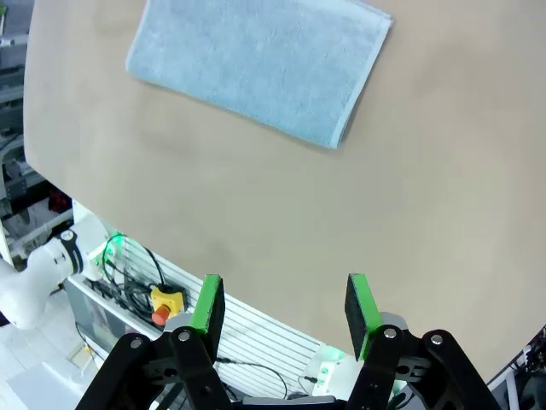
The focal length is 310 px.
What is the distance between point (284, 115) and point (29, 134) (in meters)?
0.707

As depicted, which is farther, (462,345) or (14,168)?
(14,168)

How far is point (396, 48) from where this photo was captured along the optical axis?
28.9cm

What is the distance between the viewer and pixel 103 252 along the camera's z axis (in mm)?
782

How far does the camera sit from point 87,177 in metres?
0.557

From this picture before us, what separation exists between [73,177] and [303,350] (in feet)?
2.191

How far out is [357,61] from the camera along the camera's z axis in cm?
31.0

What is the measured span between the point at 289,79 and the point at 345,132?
0.092m

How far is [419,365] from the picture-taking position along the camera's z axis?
0.302ft

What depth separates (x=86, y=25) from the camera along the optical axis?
421 millimetres

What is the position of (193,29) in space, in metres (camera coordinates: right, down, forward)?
(-0.111, -0.250, 0.361)

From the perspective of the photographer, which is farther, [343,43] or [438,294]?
[438,294]

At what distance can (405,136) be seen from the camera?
0.323 meters

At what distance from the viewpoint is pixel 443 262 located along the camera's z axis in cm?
35.8

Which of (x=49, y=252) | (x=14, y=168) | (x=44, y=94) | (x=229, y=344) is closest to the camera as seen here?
(x=44, y=94)

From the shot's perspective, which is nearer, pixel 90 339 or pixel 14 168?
pixel 90 339

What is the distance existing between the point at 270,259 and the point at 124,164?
305mm

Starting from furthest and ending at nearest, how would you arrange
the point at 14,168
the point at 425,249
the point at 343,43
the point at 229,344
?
1. the point at 14,168
2. the point at 229,344
3. the point at 425,249
4. the point at 343,43

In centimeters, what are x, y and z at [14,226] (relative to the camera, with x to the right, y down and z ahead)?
(-273.5, 15.1, 242.4)

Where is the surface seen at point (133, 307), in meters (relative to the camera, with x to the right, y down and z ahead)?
(-0.441, 0.295, 0.868)

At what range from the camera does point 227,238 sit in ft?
1.552

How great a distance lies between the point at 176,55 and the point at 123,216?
0.324 m

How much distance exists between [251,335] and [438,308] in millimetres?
497
